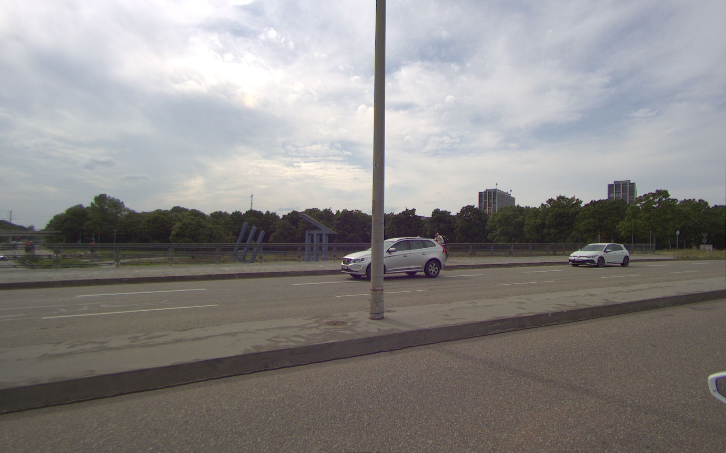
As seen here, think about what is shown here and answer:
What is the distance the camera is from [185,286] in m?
10.6

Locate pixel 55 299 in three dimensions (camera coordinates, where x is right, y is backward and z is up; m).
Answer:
(-6.79, -8.16, -1.49)

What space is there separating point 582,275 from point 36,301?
17.1 metres

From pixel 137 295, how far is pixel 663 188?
78.7 m

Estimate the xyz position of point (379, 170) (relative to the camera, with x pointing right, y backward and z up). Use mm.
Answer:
(200, -5461, 838)

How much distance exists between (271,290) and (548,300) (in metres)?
6.65

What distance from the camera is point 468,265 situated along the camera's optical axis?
69.4 ft

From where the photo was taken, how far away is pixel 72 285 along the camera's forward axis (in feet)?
36.6

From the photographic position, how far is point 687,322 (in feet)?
20.2

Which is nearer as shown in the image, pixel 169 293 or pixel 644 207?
pixel 169 293

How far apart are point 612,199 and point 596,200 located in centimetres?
274

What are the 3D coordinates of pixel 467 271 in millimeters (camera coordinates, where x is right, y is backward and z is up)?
(4592, -16858, -1851)

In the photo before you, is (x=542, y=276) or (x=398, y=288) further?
(x=542, y=276)

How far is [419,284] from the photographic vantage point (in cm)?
1139

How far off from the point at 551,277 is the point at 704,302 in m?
5.87

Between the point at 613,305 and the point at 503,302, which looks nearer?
the point at 503,302

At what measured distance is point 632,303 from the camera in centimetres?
735

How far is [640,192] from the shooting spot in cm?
6525

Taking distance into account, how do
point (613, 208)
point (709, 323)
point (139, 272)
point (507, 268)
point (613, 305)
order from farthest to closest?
point (613, 208)
point (507, 268)
point (139, 272)
point (613, 305)
point (709, 323)

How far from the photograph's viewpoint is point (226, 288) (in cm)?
1039

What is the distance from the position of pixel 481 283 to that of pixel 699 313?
5.46 metres

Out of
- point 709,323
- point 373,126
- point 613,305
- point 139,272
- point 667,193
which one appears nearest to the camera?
point 373,126

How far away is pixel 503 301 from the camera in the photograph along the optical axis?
642 cm
